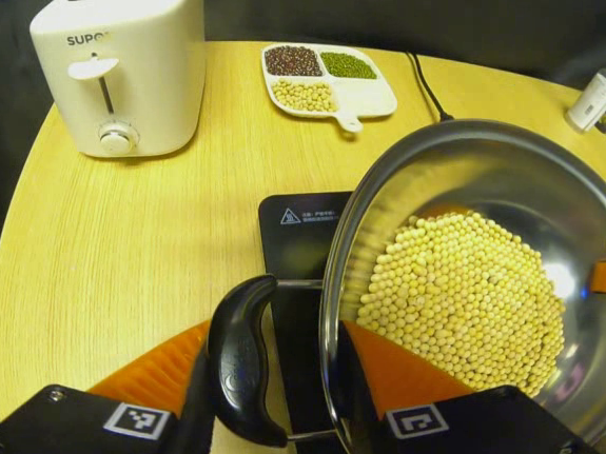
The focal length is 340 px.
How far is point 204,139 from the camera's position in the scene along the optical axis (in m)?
0.300

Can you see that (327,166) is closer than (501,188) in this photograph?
No

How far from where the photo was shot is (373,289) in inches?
7.61

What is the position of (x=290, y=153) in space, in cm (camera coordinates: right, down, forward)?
(-1.1, -7.8, 30.6)

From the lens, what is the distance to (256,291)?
133 millimetres

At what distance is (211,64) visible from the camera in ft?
1.170

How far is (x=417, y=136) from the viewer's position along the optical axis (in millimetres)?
168

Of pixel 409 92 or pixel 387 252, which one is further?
pixel 409 92

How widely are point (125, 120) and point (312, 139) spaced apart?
176 millimetres

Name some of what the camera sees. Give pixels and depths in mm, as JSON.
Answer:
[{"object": "black induction cooktop", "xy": [300, 230], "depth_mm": 215}]

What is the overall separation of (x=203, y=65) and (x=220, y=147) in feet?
0.396

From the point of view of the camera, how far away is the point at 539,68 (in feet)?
1.655

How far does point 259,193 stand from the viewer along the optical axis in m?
0.281

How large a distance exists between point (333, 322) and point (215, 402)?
0.186ft

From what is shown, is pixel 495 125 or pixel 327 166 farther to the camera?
pixel 327 166

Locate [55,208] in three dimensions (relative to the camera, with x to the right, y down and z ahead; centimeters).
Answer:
(-21.5, -1.1, 23.6)

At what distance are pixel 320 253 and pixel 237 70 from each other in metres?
0.288

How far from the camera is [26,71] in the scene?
298 millimetres
